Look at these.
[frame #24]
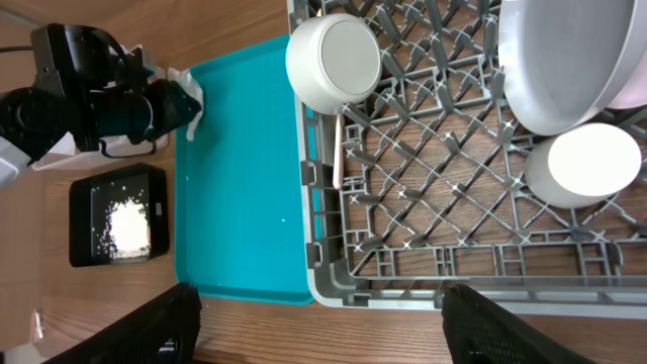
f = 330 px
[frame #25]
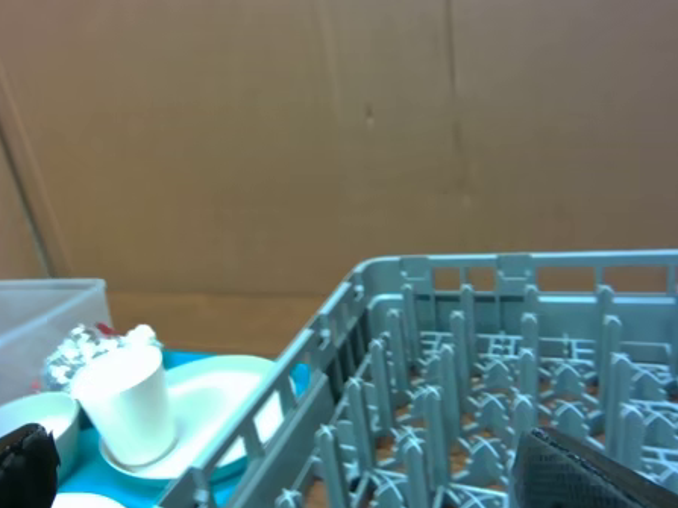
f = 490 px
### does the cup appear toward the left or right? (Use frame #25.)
left

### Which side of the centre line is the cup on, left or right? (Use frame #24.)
right

